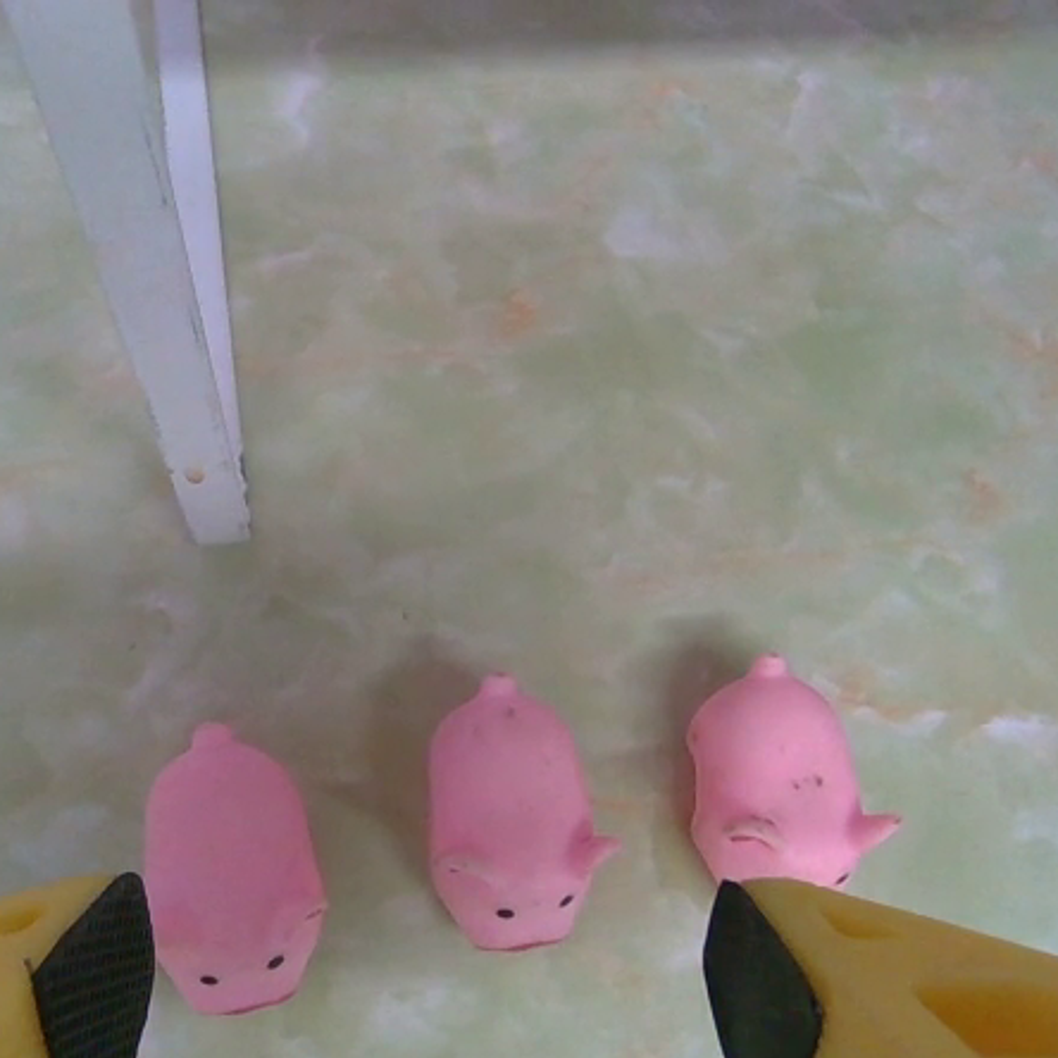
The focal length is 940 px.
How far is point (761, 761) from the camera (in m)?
0.174
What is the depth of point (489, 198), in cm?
24.6
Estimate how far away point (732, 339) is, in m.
0.238
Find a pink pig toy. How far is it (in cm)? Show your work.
Pixel: (234, 880)
Edges: (204, 725), (256, 1009)
Size in the image = √((256 − 204)² + (1009 − 725)²) = 289 px
Actual size ≈ 4.9 cm
Distance from the camera = focal length × actual size ÷ size in the image = 940 × 4.9 ÷ 289 = 15.9 cm
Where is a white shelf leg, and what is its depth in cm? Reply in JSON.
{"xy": [84, 48], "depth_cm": 9.3}
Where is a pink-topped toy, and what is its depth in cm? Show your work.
Pixel: (780, 797)
Edges: (695, 836), (847, 743)
Size in the image = √((847 − 695)² + (836 − 743)²) = 178 px
Actual size ≈ 3.4 cm
Distance from the camera = focal length × actual size ÷ size in the image = 940 × 3.4 ÷ 178 = 18.0 cm
